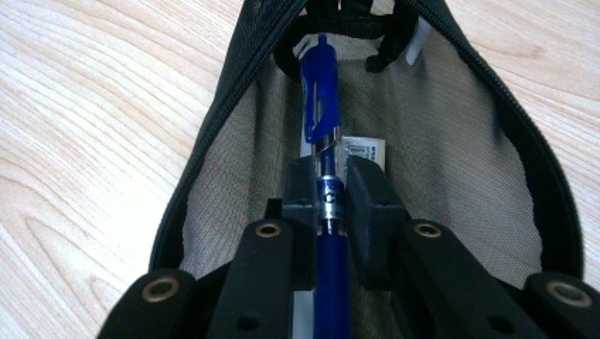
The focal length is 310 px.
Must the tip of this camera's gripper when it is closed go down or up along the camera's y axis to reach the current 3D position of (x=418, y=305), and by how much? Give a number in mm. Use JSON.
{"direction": "down", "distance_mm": 22}

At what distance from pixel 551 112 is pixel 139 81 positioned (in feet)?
0.710

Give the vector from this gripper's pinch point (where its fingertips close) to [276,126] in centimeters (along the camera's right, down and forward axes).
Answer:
(-2.1, -2.8, 4.6)

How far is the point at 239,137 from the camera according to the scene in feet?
0.519

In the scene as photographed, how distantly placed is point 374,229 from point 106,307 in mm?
137

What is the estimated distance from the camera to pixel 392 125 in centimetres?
15.4

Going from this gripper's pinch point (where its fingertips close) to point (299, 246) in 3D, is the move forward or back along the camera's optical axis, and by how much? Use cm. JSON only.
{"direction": "back", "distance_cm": 3.5}

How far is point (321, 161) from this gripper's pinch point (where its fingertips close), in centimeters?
1.3

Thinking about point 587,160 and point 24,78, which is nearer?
point 587,160

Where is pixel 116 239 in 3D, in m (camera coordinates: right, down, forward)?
(-0.090, 0.035, 0.150)

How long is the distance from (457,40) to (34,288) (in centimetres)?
20.1

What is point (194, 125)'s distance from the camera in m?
0.163

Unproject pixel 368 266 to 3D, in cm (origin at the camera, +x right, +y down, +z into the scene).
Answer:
(1.7, 2.5, 7.7)

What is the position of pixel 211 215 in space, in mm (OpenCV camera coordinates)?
(-43, 23, 149)

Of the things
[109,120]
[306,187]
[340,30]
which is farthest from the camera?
[109,120]

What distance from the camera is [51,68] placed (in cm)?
18.0

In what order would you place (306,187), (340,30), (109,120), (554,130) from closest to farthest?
(306,187) → (340,30) → (554,130) → (109,120)

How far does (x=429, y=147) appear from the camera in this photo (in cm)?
15.0

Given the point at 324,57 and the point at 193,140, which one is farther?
the point at 193,140

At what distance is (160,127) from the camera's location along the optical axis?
164mm

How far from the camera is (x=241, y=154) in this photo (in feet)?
0.511

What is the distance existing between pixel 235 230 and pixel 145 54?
117 millimetres

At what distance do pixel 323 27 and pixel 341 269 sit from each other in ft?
0.314

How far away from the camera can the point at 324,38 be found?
0.134 metres

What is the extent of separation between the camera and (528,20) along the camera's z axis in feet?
0.537

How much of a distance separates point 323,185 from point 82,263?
0.130 metres

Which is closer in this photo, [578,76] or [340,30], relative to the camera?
[340,30]
